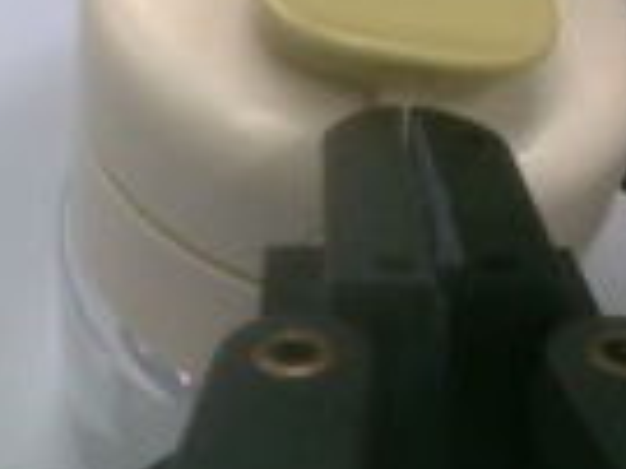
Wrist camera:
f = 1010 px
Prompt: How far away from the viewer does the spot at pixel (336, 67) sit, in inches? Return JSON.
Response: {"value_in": 3.7}

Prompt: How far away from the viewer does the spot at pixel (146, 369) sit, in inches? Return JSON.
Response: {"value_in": 5.7}

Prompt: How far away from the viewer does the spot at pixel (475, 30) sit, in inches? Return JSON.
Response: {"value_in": 3.7}

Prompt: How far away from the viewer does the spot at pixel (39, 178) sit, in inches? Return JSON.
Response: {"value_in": 9.8}

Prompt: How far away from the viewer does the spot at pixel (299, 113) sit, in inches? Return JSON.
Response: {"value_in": 3.7}

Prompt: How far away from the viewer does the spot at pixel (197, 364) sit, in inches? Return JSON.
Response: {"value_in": 4.8}

